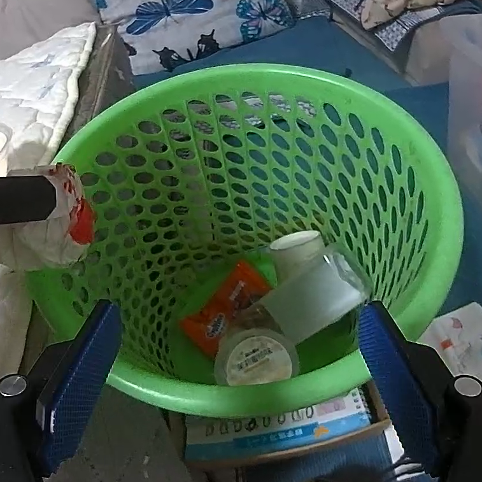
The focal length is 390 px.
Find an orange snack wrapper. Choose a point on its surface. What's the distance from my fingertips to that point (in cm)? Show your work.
Where the fingertips would meet: at (242, 312), depth ≈ 12.9 cm
Orange snack wrapper: at (230, 303), depth ≈ 41.9 cm
Forward = object depth - fingertip depth = 41.9 - 12.9 = 29.0 cm
Right of the fingertips ≈ -1.0 cm
Down from the fingertips ≈ 7.2 cm
Total distance = sqrt(forward^2 + right^2 + down^2) = sqrt(29.0^2 + (-1.0)^2 + 7.2^2) = 29.9 cm
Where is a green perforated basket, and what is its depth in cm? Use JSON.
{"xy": [447, 201], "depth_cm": 19.9}
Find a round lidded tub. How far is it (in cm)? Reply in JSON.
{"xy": [256, 357], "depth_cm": 29.0}
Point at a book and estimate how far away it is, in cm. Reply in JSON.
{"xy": [281, 424], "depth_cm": 34.5}
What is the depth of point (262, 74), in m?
0.308
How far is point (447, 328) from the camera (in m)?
0.418
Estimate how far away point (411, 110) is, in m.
0.731
